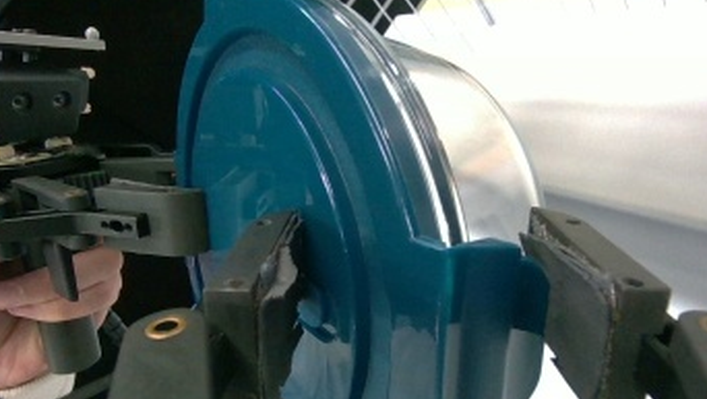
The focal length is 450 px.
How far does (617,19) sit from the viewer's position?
329mm

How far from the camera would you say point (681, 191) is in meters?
0.234

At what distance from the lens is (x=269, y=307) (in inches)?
2.83

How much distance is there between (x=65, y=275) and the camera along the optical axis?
17.8 centimetres

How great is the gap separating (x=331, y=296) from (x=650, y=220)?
237mm

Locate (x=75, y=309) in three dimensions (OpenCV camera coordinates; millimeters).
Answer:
(-139, 55, 229)

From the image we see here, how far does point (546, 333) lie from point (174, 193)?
126 mm

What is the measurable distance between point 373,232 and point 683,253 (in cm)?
23.0

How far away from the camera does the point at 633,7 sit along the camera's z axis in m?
0.323

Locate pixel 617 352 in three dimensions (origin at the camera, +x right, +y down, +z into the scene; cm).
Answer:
(4.0, 2.3, 6.5)

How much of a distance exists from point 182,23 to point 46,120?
3.272 ft

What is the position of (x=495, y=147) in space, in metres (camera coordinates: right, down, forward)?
(0.037, -0.014, 0.117)

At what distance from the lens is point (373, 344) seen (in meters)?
0.086

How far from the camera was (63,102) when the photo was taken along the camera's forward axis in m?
0.218

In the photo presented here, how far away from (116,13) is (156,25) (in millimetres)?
82

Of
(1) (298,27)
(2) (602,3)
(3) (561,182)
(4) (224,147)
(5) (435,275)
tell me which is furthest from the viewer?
(2) (602,3)

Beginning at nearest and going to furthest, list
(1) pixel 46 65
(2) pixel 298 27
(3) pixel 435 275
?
(3) pixel 435 275 → (2) pixel 298 27 → (1) pixel 46 65

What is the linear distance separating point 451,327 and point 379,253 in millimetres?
19

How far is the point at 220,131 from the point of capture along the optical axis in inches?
6.16

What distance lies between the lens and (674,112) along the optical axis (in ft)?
0.855

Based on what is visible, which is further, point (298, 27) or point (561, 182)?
point (561, 182)

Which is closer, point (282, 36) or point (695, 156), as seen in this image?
point (282, 36)
